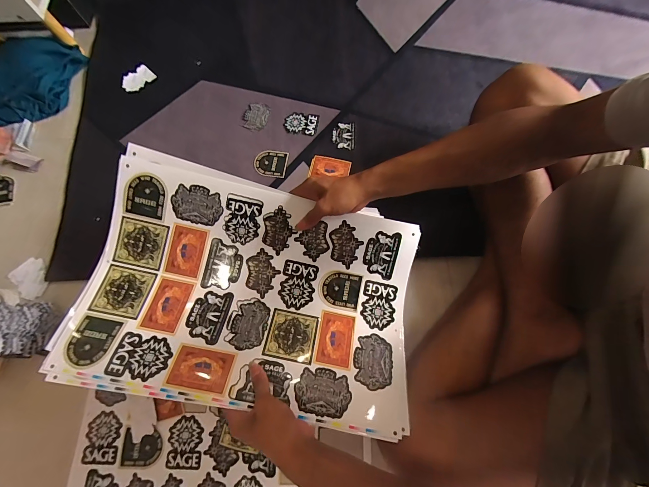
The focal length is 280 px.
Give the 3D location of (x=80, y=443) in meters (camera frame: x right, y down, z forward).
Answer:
(-0.403, 0.330, 0.463)

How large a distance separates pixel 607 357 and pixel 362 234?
360 mm

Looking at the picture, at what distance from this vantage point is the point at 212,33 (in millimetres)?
645

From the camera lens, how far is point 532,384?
1.246 feet

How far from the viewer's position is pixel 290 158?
597 mm

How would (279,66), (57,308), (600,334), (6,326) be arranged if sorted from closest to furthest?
1. (600,334)
2. (6,326)
3. (57,308)
4. (279,66)

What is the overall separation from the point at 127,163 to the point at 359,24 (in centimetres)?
60.9

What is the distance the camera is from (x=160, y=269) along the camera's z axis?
0.443 meters

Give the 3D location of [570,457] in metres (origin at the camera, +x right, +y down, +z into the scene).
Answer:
(0.295, 0.256, 0.337)

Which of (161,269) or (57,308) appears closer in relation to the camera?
(161,269)

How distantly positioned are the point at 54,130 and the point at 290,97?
527 millimetres

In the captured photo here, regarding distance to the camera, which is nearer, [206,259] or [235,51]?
[206,259]

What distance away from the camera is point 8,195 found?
0.576m

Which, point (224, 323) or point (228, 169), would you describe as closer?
point (224, 323)

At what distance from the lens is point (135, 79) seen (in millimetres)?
654

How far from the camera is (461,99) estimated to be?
2.040 ft

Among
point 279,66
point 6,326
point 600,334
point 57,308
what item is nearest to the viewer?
point 600,334

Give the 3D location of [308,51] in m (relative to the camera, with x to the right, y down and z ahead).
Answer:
(-0.038, -0.434, 0.635)

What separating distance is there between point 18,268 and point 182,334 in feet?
1.318

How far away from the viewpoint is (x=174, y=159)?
1.402ft

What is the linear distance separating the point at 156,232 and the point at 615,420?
66.8 centimetres

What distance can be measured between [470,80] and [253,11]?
20.61 inches

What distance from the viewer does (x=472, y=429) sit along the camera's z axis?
1.198 ft
